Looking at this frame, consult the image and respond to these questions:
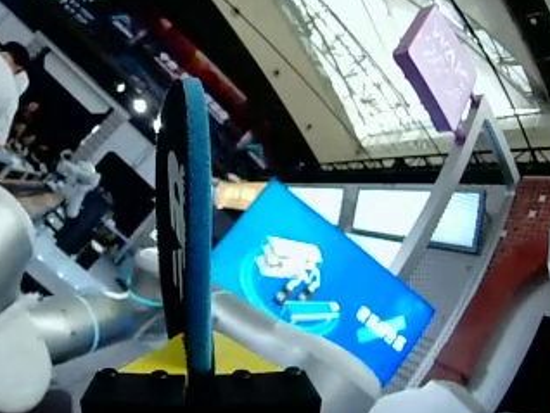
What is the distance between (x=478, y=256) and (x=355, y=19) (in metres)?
3.51

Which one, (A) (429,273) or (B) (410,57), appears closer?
(B) (410,57)

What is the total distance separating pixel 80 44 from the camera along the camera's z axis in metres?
5.14

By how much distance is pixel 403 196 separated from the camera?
3572 mm

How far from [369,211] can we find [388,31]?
7.858ft

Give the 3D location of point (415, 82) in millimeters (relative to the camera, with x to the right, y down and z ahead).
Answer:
(841, -697, 1930)

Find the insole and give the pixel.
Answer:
(185, 203)

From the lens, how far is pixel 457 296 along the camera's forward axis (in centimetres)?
239.2

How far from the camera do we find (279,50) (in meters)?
5.44

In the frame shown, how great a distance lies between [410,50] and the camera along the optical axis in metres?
1.81

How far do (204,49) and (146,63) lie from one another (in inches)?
41.42

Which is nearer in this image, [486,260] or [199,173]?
[199,173]

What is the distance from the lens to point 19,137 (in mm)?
4657

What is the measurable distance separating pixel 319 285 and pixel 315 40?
444.3 cm

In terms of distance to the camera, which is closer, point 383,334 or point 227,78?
point 383,334

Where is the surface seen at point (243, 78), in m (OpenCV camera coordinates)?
(-0.514, -2.248, 6.162)

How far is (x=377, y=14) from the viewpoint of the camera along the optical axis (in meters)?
4.18

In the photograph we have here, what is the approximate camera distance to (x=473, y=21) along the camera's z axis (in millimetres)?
3350
